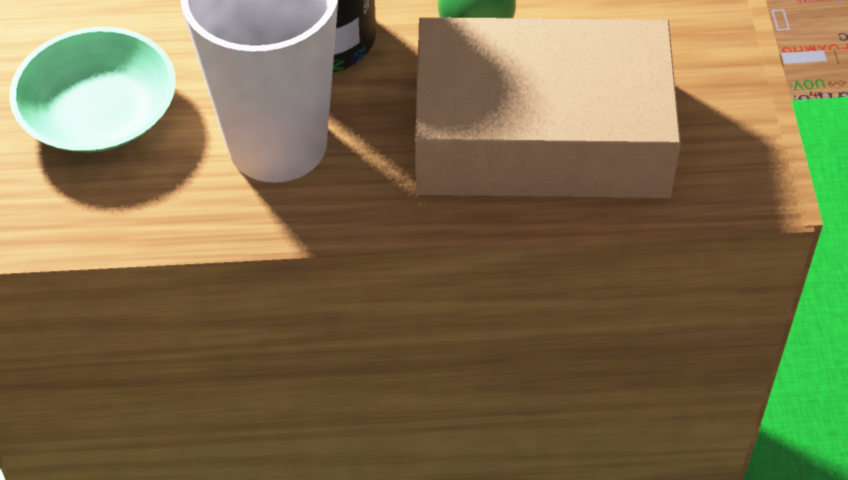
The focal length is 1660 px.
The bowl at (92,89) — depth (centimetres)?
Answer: 88.6 cm
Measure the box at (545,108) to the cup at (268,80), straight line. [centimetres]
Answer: 14.1 cm
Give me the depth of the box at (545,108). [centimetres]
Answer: 82.4 cm
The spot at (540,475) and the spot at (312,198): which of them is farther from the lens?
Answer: The spot at (540,475)
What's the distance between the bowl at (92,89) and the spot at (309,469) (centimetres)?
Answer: 26.7 cm
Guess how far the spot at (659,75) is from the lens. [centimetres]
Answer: 83.7 cm
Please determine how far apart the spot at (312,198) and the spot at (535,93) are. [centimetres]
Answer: 12.5 cm
